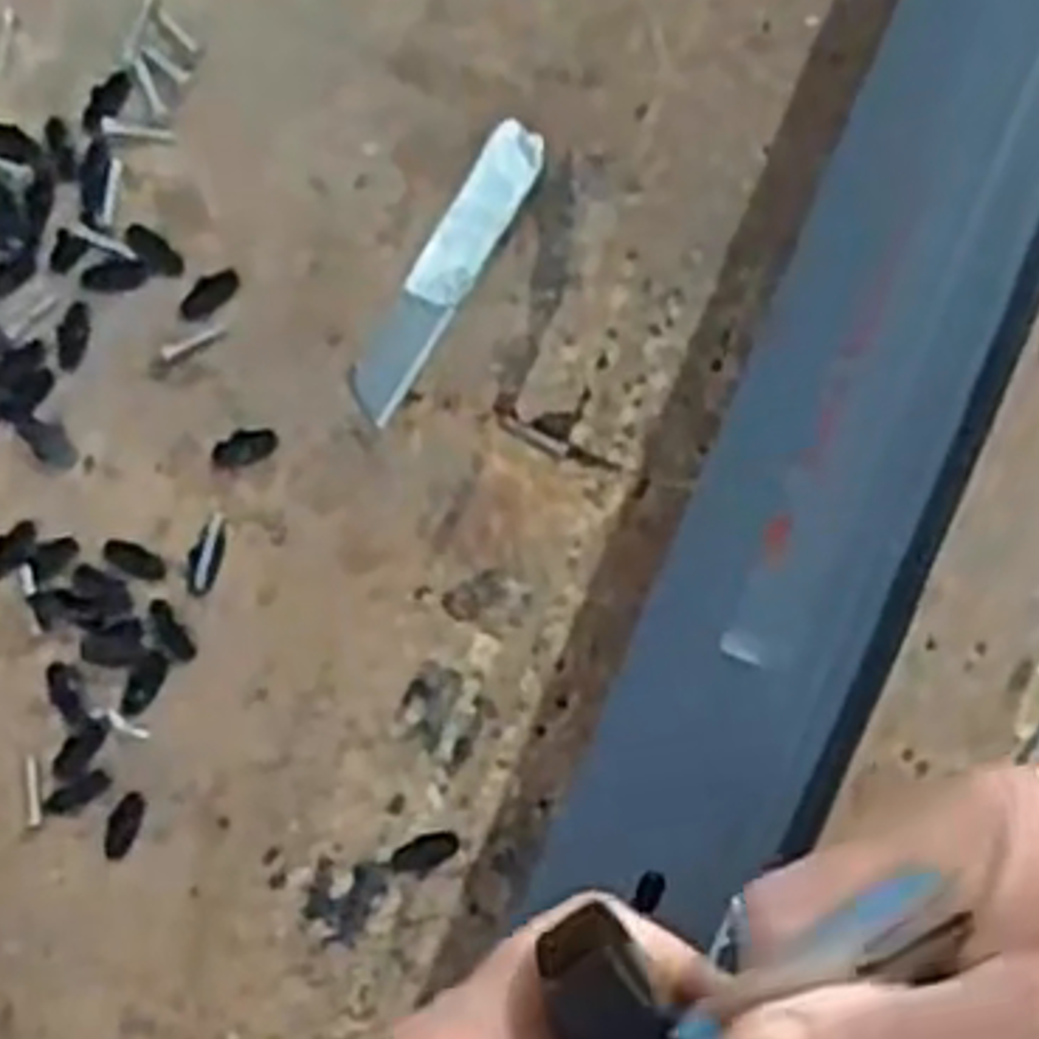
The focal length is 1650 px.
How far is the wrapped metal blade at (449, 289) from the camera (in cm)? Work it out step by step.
Opposite edges: (531, 130), (360, 413)
Real span ~ 10.7 cm
Span in the image = sqrt((531 - 360)**2 + (413 - 130)**2) = 331 px
Depth = focal length * real span / span in the image = 1650 * 10.7 / 331 = 53.3 cm
